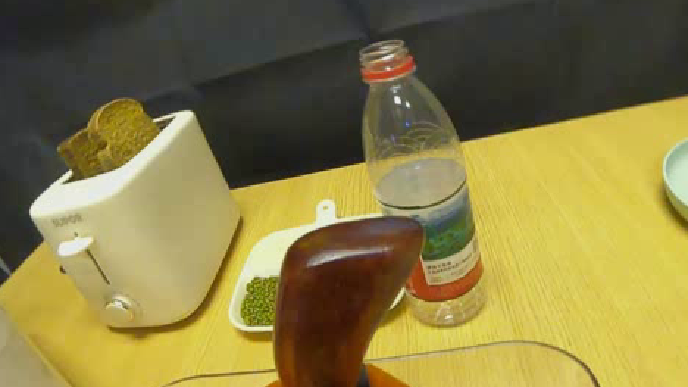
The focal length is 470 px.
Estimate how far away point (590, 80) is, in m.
0.638
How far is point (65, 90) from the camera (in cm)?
71.5
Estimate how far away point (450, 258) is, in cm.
29.1
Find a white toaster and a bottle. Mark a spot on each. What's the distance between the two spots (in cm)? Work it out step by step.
White toaster: pixel (137, 222), depth ≈ 35.6 cm
Bottle: pixel (412, 144), depth ≈ 26.4 cm
Offset across the image ≈ 20.9 cm
Depth offset = 35.6 - 26.4 = 9.2 cm
Total distance = sqrt(offset across the image^2 + depth offset^2) = sqrt(20.9^2 + 9.2^2) = 22.8 cm
